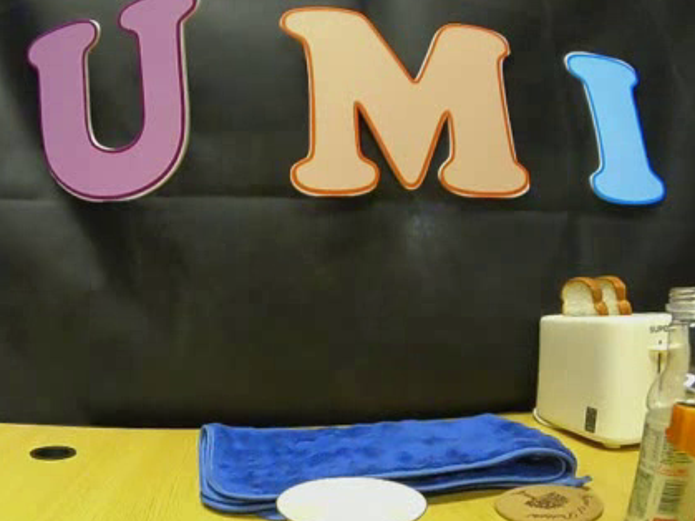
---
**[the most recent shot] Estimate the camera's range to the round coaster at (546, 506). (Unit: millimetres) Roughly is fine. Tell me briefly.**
Estimated at 357 millimetres.

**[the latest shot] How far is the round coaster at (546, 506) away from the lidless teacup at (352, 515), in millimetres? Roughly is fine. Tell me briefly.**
approx 193 millimetres

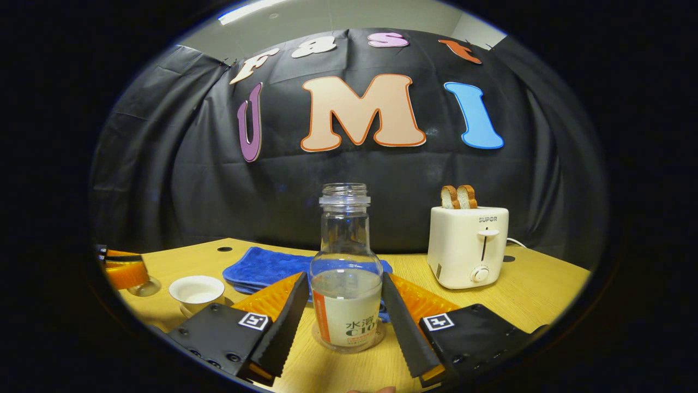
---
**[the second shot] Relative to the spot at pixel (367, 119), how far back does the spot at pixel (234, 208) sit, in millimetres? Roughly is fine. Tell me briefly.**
The spot at pixel (234, 208) sits 137 millimetres further back.

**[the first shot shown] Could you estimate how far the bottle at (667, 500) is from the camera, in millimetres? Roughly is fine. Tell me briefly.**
251 millimetres, roughly.

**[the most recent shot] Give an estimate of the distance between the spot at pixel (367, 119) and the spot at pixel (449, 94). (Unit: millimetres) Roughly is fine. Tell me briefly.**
My estimate is 318 millimetres.

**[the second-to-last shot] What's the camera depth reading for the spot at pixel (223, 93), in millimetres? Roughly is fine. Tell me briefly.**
Roughly 667 millimetres from the viewpoint.

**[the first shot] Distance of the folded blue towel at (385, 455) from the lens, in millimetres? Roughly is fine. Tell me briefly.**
Close to 432 millimetres.

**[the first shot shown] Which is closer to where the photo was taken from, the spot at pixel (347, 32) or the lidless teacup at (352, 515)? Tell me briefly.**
The lidless teacup at (352, 515) is nearer.

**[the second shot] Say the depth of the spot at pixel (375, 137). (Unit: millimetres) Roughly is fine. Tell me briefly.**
I'd say 465 millimetres.

